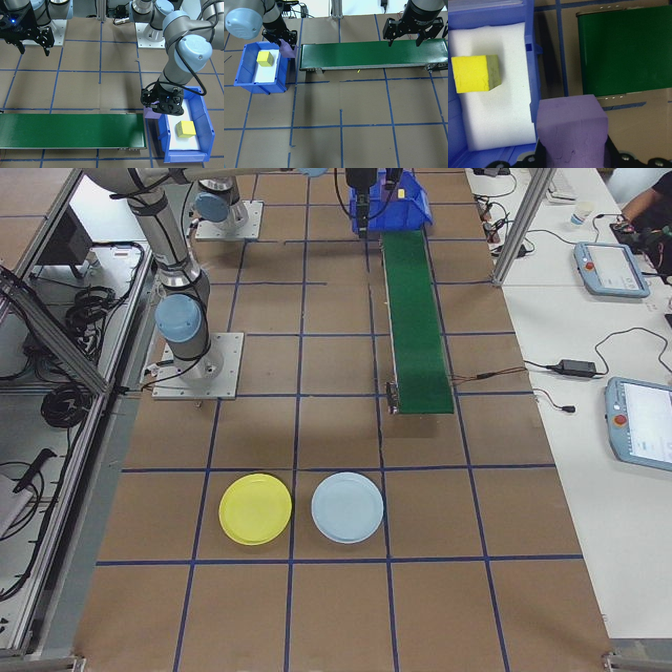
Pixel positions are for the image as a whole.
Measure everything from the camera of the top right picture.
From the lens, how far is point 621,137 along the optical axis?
0.400m

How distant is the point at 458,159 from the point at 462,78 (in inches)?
6.88

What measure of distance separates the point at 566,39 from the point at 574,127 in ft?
0.901

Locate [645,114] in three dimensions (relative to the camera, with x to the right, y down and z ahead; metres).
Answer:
(0.203, 0.073, 0.390)

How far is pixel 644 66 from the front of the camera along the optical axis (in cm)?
30.1

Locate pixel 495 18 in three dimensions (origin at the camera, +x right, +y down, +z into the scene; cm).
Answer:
(-12.3, -12.6, 31.3)

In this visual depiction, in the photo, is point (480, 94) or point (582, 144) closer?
point (582, 144)

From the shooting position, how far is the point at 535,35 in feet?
1.183

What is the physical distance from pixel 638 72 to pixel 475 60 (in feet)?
0.952

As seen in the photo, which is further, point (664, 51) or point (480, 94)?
point (480, 94)

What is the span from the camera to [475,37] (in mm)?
333

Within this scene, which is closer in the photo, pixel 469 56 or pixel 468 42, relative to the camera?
pixel 469 56

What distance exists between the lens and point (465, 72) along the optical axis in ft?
0.927

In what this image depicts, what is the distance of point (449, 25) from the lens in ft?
1.049

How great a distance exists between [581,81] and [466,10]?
26.4 centimetres

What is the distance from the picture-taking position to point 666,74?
0.303 meters

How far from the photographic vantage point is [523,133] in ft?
1.197

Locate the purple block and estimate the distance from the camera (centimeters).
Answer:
(572, 131), 12.0 centimeters
